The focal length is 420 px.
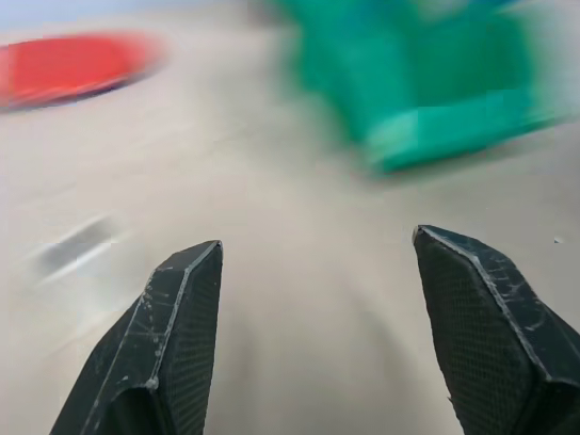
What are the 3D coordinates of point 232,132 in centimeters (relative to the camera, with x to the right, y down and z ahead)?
(-4.2, -6.2, 30.7)

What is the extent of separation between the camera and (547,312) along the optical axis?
65 mm

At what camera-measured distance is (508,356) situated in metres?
0.063

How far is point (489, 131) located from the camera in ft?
0.777

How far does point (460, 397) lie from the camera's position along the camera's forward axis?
0.078m

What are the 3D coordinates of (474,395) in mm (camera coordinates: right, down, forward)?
(32, 31, 72)

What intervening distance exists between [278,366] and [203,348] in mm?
69

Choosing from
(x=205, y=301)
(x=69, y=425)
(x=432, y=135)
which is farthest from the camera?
(x=432, y=135)

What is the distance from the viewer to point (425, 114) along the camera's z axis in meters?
0.233

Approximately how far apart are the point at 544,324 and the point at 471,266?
1.5 cm

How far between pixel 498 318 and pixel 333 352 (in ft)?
0.284

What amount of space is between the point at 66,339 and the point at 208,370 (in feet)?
0.372

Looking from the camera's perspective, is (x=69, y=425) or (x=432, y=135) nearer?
(x=69, y=425)

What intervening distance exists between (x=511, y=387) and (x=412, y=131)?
18.8 centimetres

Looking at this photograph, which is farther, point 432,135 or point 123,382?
point 432,135

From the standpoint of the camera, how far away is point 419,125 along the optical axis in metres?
0.231

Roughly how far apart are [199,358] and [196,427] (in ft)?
0.038

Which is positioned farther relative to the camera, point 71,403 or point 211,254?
point 211,254

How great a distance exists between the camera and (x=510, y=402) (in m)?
0.062

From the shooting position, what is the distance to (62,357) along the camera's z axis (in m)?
0.157

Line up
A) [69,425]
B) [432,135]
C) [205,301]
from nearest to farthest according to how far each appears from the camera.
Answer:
[69,425], [205,301], [432,135]

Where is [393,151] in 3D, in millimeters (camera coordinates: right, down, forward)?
(57, -36, 235)

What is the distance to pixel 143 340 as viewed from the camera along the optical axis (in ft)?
0.206
